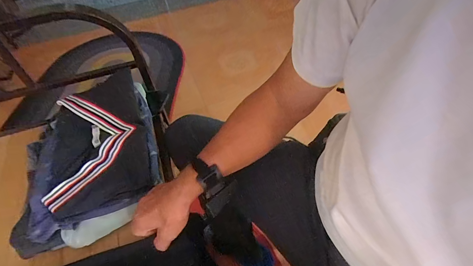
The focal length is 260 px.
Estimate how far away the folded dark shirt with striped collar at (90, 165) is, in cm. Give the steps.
Opposite edges: (119, 70), (118, 203)
Physical span ≈ 28.0 cm
Apparent span = √((119 − 118)² + (203 − 70)²) = 133 px
Depth = focal length × physical span ÷ apparent span = 260 × 28.0 ÷ 133 = 54.7 cm
